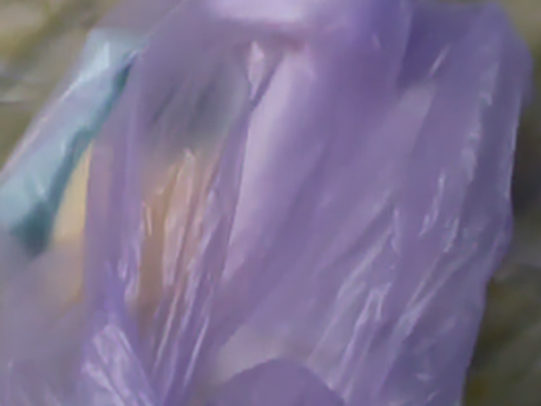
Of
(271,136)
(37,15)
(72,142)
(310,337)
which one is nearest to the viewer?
(271,136)

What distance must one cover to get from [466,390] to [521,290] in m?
0.05

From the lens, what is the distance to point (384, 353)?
0.29 meters

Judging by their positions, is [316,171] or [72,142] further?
[72,142]

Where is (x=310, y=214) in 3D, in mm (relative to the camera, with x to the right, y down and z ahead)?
(13, 4, 304)

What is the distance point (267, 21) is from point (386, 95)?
0.178 feet

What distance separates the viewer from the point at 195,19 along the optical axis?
28.5cm

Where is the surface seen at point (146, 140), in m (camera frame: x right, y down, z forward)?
(-0.036, -0.018, 0.267)

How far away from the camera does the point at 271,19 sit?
0.29 m

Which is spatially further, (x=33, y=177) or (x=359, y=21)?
(x=33, y=177)

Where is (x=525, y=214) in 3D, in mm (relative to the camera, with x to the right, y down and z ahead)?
(113, 5, 421)

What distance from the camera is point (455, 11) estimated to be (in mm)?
340

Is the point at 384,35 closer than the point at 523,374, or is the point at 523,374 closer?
the point at 384,35

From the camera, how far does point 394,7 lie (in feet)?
1.05

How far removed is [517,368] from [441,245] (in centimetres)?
15.5

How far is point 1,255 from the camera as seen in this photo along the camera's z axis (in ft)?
1.12

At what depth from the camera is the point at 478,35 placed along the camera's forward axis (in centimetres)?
33.5

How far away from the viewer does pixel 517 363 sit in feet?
1.40

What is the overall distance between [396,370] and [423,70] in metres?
0.11

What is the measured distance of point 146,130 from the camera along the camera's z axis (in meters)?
0.27

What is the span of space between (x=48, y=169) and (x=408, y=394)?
0.488 ft

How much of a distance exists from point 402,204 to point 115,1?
175 millimetres

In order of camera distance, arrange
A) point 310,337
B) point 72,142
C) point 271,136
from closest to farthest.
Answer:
point 271,136 → point 310,337 → point 72,142
